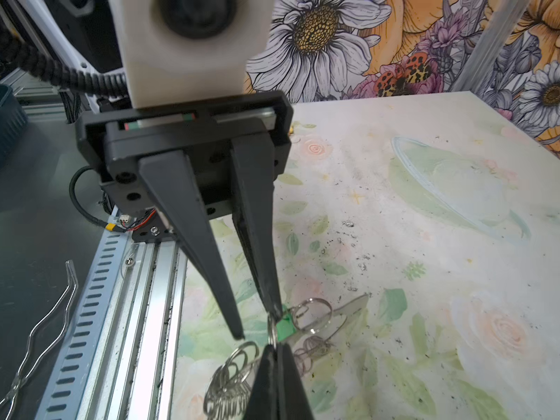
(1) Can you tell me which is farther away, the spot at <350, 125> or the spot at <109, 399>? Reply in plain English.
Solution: The spot at <350, 125> is the farther one.
